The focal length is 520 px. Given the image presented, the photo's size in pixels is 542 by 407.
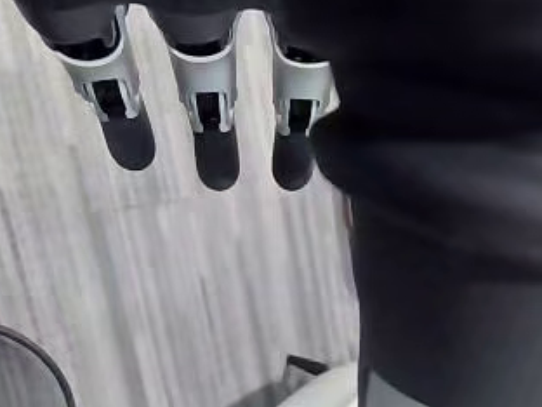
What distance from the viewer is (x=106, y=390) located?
2.503 feet

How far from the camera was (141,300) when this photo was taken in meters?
0.82

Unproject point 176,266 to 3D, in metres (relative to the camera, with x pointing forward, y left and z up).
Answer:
(0.882, 0.160, -0.108)

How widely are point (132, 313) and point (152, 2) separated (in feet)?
2.55

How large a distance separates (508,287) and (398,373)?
0.02 m

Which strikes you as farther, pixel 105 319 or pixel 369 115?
pixel 105 319

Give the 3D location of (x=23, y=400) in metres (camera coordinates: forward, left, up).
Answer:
(0.652, 0.306, -0.245)

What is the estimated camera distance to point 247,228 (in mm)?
1026

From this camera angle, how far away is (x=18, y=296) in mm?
686

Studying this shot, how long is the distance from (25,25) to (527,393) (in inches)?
31.35

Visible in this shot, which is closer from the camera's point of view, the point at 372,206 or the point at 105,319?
the point at 372,206

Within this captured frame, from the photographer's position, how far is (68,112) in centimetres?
76.7

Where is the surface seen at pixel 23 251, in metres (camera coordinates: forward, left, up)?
(0.697, 0.317, -0.064)

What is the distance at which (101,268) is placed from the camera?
778mm

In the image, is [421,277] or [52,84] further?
[52,84]

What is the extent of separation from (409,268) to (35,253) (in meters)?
0.72

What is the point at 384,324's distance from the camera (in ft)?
0.23

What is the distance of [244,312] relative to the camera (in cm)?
99.5

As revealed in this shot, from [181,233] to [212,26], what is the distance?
79.8 centimetres

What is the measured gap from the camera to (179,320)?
0.88 meters
